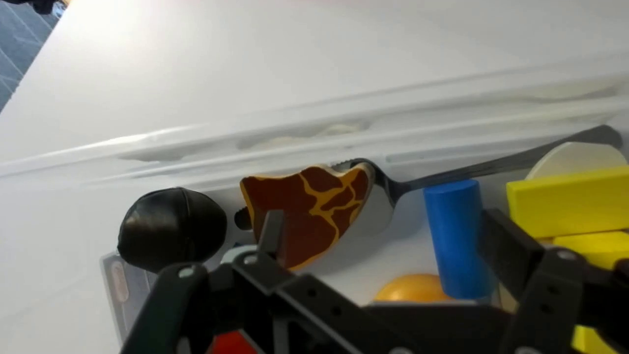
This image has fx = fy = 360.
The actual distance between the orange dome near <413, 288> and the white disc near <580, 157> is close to 11.3 cm.
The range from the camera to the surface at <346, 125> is 22.9 cm.
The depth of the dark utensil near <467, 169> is 21.1 cm.
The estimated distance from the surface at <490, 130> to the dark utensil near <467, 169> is 2.6 cm.
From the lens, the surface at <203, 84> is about 24.7 cm away.
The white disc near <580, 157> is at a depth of 18.8 cm.
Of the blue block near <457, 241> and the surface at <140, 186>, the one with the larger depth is the surface at <140, 186>.
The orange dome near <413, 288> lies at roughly 21.1 cm from the camera.
